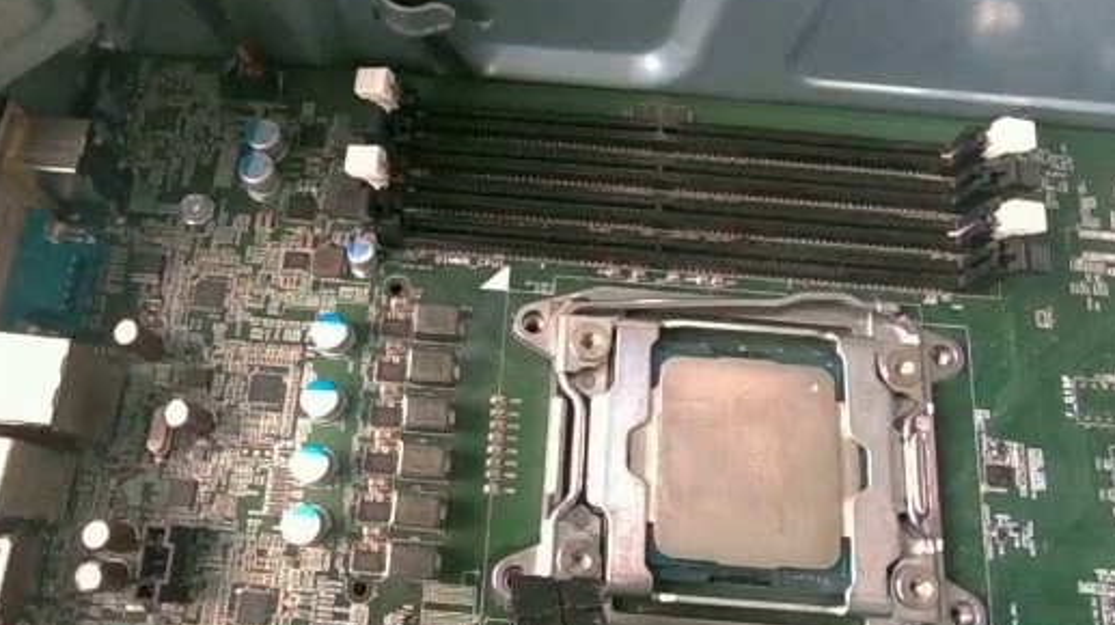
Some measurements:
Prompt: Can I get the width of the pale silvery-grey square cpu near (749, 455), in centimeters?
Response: 4 centimeters

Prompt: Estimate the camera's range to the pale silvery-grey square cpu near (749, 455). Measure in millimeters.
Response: 180 millimeters

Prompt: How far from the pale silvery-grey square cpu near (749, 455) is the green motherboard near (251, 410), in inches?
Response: 4 inches

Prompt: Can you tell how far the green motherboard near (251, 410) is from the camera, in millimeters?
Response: 189 millimeters

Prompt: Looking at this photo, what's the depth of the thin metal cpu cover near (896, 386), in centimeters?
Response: 19 centimeters

